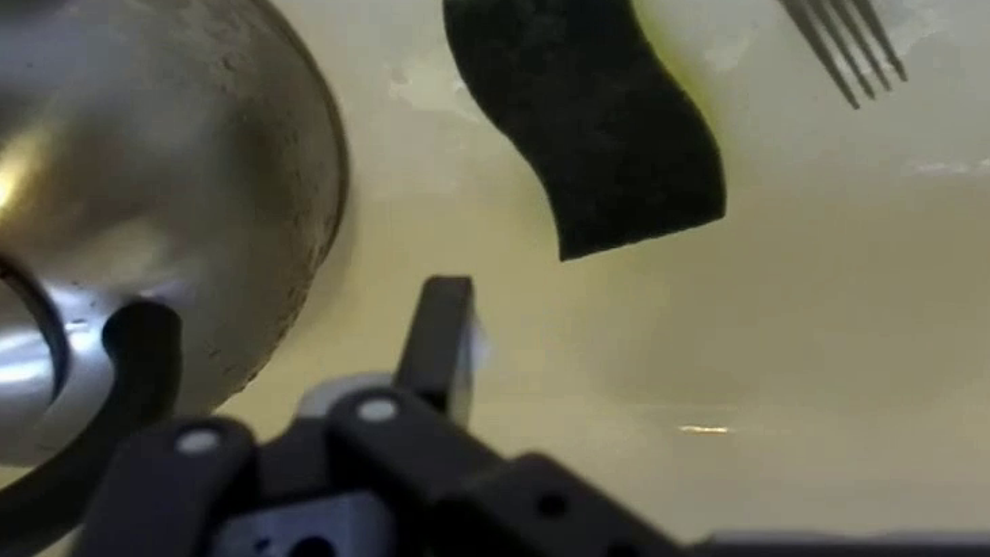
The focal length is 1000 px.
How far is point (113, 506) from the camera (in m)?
0.10
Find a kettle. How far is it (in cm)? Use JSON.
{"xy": [21, 231], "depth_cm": 28.3}
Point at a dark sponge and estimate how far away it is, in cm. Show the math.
Pixel: (575, 91)
Edges: (511, 140), (663, 68)
Size in the image = √((663 − 511)² + (140 − 68)²) = 168 px
Actual size ≈ 6.2 cm
Depth = focal length × actual size ÷ size in the image = 1000 × 6.2 ÷ 168 = 36.9 cm
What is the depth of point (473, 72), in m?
0.36
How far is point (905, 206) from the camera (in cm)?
39.2
